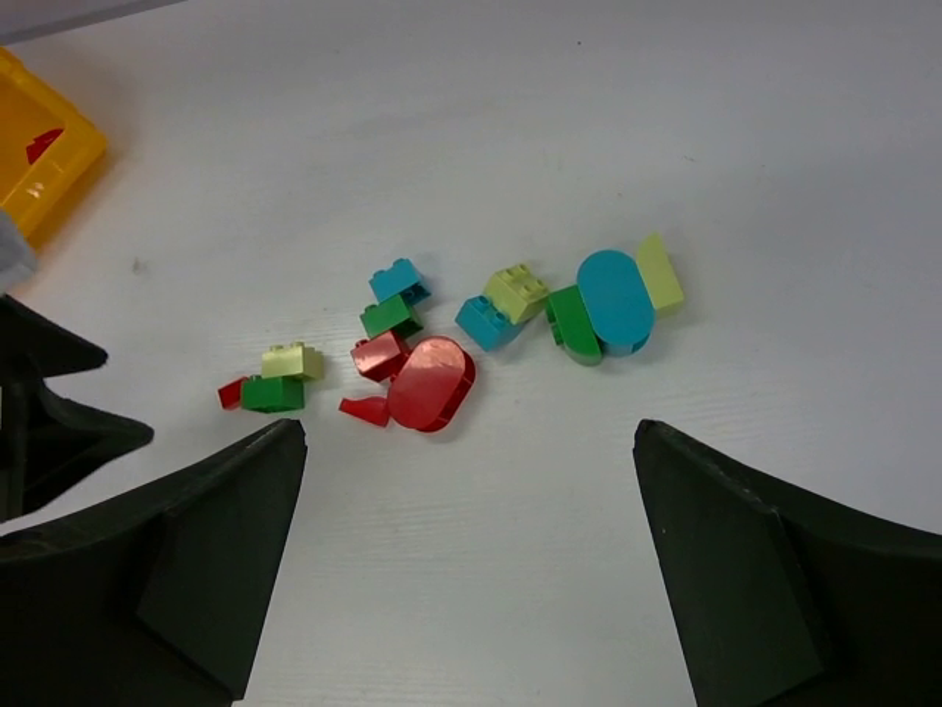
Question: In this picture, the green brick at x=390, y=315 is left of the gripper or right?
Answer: That's left.

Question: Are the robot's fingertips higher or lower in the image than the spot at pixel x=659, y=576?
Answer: In the image, the robot's fingertips appear higher than the spot at pixel x=659, y=576.

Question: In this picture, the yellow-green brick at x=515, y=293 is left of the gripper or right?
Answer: That's right.

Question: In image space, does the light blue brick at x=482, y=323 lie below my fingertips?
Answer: No.

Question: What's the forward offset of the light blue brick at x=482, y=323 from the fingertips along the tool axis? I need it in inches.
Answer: Close to 6.8 in.

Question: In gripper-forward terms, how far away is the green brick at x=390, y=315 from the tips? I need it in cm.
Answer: About 18.7 cm along the axis.

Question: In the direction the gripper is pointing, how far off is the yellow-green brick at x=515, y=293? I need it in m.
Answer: About 0.185 m.

